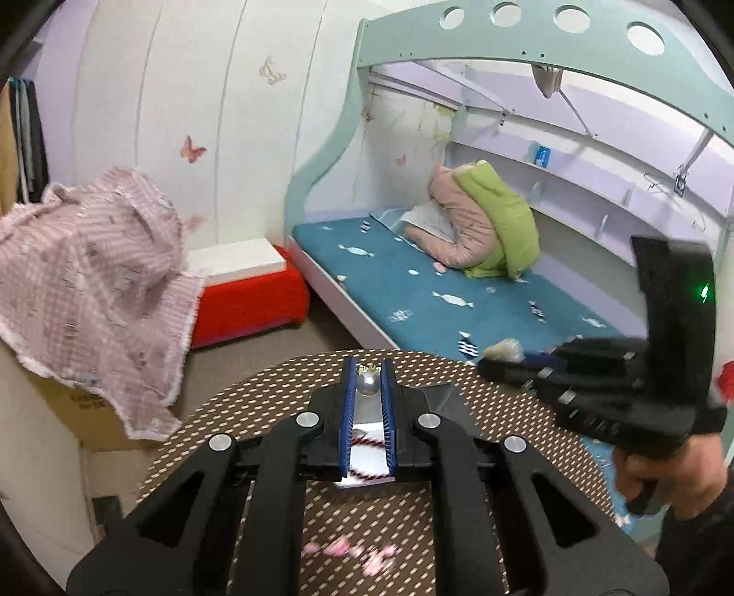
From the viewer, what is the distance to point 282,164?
124.9cm

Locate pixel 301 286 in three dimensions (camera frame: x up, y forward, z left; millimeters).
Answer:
(44, 1290, 306)

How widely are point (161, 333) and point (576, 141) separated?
86.51 inches

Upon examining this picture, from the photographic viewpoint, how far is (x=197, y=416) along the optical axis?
0.258 meters

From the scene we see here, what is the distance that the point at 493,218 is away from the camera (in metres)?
1.200

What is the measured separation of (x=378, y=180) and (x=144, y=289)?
4.582 feet

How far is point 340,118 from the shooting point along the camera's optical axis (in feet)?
4.123

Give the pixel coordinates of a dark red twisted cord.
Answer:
(367, 443)

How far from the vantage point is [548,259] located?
56.30 inches

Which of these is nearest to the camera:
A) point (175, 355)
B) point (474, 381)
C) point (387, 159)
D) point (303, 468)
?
point (303, 468)

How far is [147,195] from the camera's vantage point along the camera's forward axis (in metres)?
0.730

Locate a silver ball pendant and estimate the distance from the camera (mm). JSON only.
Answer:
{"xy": [368, 383], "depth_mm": 115}

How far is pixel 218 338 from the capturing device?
1141 mm

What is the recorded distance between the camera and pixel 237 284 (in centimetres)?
109.0

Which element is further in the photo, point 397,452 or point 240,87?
point 240,87

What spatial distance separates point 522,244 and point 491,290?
0.293 metres

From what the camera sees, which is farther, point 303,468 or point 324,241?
point 324,241

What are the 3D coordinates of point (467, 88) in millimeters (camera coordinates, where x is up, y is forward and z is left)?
(1458, 1496, -706)

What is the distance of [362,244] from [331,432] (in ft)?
4.395
